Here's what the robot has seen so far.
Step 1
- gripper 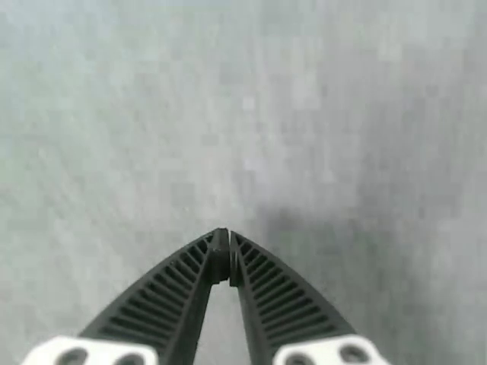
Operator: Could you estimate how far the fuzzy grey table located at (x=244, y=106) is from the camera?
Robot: Approx. 0.180 m.
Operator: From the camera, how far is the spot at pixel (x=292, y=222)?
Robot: Approx. 0.163 m.
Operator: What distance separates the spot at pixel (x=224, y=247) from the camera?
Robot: Approx. 0.120 m.
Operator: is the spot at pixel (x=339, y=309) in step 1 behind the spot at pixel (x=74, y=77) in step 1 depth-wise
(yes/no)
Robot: No.
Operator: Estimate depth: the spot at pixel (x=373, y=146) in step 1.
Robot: Approx. 0.170 m.
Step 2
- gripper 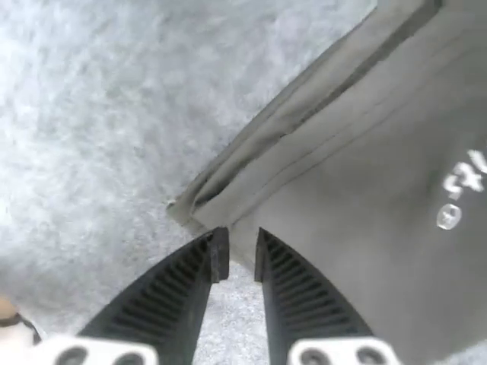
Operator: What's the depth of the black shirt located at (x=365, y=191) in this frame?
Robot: Approx. 0.175 m.
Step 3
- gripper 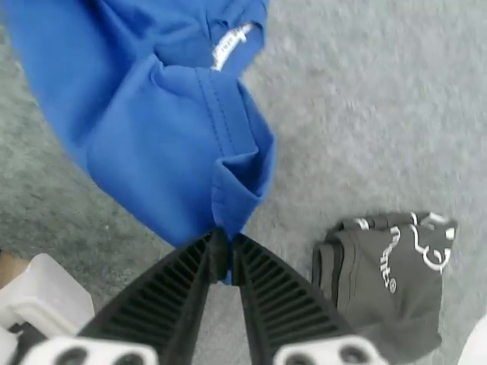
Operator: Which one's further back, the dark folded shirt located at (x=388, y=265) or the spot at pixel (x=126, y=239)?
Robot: The dark folded shirt located at (x=388, y=265).
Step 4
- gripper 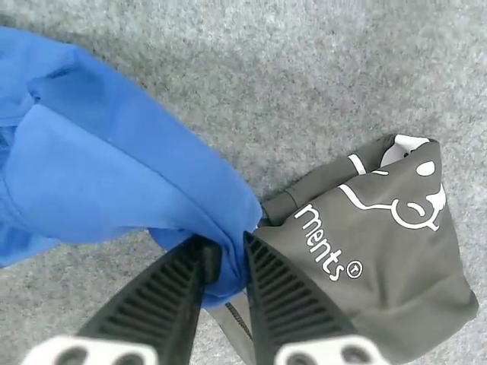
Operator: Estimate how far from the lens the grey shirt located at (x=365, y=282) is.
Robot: Approx. 0.238 m.
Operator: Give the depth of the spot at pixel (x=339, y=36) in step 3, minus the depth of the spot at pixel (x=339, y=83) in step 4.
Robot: 0.088 m.
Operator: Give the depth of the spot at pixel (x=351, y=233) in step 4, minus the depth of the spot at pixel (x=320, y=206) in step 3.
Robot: -0.075 m.
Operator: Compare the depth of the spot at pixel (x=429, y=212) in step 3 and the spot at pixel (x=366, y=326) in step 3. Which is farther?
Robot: The spot at pixel (x=429, y=212) in step 3.
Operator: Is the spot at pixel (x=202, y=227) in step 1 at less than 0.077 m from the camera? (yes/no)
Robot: No.
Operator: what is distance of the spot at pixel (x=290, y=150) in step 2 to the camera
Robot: Approx. 0.165 m.
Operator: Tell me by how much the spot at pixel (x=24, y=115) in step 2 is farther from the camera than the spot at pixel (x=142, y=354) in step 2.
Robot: Approx. 0.085 m.
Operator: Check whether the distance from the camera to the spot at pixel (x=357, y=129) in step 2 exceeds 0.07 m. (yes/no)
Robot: Yes.
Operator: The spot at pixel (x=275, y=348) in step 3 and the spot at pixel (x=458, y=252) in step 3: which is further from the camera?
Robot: The spot at pixel (x=458, y=252) in step 3.
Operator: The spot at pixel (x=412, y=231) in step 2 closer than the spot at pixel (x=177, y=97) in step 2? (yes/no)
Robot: No.
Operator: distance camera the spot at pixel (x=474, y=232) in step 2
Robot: Approx. 0.182 m.
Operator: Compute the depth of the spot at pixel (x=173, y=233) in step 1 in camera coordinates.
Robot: Approx. 0.166 m.
